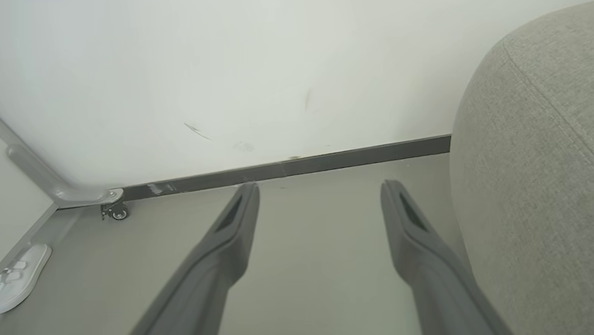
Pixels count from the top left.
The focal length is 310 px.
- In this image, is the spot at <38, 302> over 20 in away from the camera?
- Yes.
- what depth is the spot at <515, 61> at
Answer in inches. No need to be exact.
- About 10 in.
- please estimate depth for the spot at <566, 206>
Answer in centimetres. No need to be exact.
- About 17 cm.
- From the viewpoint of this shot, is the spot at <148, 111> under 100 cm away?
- Yes.
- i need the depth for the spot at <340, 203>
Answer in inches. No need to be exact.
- About 25 in.
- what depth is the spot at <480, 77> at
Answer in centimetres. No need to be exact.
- About 30 cm.
